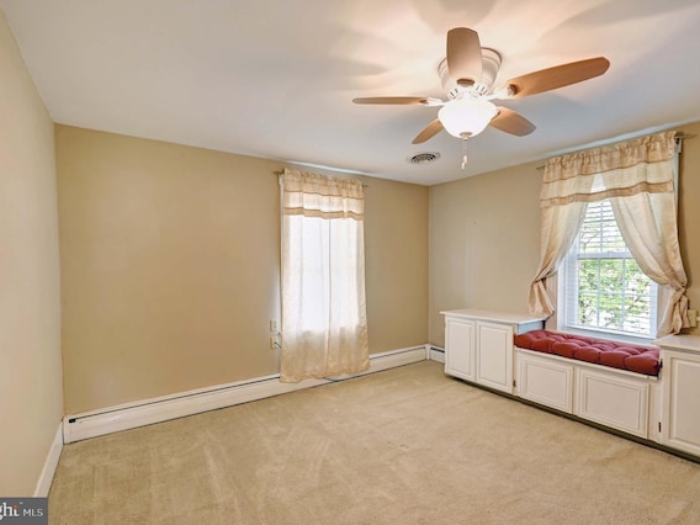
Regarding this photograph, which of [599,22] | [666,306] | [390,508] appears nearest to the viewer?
[599,22]

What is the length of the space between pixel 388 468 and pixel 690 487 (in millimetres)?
1791

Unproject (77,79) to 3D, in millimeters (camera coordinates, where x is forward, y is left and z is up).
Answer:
(2068, 1594, 1070)

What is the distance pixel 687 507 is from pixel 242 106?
3.58 meters

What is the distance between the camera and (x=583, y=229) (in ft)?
11.0

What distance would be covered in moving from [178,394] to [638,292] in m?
4.17

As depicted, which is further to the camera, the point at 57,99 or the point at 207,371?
the point at 207,371

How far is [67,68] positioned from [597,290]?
437 cm

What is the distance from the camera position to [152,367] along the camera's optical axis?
3023mm

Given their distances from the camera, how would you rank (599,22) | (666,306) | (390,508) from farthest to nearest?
(666,306), (390,508), (599,22)

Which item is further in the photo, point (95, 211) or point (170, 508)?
point (95, 211)

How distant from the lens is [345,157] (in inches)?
140

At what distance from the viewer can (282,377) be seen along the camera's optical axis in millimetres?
3612

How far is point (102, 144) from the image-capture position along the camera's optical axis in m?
2.85

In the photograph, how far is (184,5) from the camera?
4.81ft

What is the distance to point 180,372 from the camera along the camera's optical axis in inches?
124

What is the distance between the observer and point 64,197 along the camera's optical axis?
8.88ft

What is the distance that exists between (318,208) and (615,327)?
310 cm

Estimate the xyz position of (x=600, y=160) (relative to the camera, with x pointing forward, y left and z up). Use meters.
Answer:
(3.07, -2.26, 0.91)

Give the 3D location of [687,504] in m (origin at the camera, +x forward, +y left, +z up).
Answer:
(1.88, -1.87, -1.34)

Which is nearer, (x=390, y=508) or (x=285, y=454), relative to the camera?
(x=390, y=508)

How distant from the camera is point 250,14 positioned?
4.96 feet

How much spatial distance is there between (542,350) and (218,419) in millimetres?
2933
